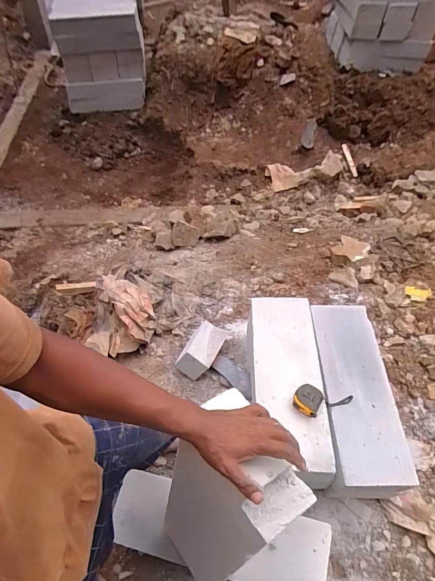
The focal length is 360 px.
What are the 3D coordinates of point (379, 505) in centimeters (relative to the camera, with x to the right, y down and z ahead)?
(52.8, 70.1, 108.9)

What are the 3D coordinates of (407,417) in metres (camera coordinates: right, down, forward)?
(0.714, 0.485, 1.321)

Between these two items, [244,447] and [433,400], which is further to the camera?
[433,400]

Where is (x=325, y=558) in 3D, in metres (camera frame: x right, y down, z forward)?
(0.293, 0.723, 0.873)

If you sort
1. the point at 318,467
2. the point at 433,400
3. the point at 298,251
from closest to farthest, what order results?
the point at 318,467 → the point at 433,400 → the point at 298,251

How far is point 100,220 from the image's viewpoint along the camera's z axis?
280.1 centimetres

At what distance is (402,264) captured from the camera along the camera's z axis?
1.99m

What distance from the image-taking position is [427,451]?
1.22m

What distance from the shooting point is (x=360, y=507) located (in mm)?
1078

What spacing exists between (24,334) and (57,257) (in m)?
2.27

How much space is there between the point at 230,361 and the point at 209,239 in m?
1.09

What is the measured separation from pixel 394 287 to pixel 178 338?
1.08 metres

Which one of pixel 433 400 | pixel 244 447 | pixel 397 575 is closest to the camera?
pixel 244 447

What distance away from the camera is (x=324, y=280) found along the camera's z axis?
186.2cm

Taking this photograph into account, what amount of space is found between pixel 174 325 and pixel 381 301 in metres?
0.98

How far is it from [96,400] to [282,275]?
1.60m

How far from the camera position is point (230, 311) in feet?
5.51

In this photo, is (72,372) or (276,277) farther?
(276,277)

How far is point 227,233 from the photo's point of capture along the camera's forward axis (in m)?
2.31

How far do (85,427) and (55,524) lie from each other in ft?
0.68

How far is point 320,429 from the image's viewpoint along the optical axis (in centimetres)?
98.2

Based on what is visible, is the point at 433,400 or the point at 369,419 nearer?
the point at 369,419

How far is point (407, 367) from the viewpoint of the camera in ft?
4.90
